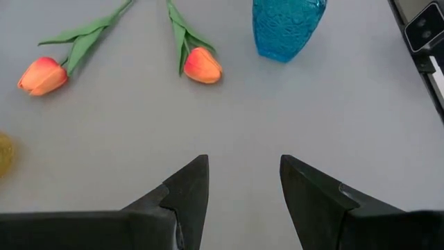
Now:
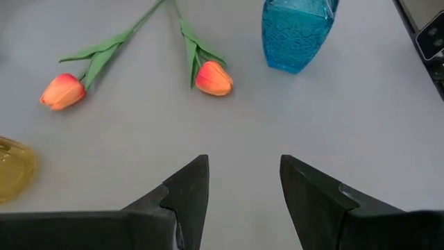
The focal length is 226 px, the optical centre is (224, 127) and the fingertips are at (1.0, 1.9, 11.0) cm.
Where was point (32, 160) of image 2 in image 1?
[10, 148]
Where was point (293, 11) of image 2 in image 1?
out of view
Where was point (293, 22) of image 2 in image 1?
[285, 8]
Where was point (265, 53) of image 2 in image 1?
[255, 41]
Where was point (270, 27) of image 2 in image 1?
[261, 13]
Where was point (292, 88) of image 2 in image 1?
[282, 77]
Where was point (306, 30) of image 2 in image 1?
[297, 17]
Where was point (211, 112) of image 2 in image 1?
[199, 100]
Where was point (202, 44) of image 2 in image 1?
[191, 30]
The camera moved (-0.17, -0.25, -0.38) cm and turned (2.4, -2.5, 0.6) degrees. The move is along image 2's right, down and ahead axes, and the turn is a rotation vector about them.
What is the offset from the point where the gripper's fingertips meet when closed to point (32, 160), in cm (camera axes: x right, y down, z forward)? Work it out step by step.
In image 1: (10, 148)
Lens distortion: small
With the camera's turn undone = (10, 148) rotated by (-2.4, 2.5, -0.6) degrees = (27, 159)
Shift in x = 27 - 32 = -5 px, too small to triangulate
Depth by eye ≈ 23.7 cm
Right of the camera ≈ -20.4 cm
Down from the camera ≈ 3.5 cm
Offset = (right, down, depth) - fingertips = (-20.4, 3.5, 23.7) - (1.0, 1.9, 11.0) = (-21.4, 1.6, 12.7) cm
Between the fingers? no
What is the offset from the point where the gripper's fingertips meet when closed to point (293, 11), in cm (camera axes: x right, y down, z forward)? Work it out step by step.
In image 1: out of view, so can't triangulate
Depth by eye ≈ 20.8 cm
Right of the camera = (x - centre x) * depth / focal length = (293 - 224) * 20.8 / 226 = 6.4 cm
Down from the camera = (y - centre y) * depth / focal length = (11 - 127) * 20.8 / 226 = -10.7 cm
Offset = (right, down, depth) - fingertips = (6.4, -10.7, 20.8) - (1.0, 1.9, 11.0) = (5.4, -12.6, 9.8) cm
Between the fingers? no
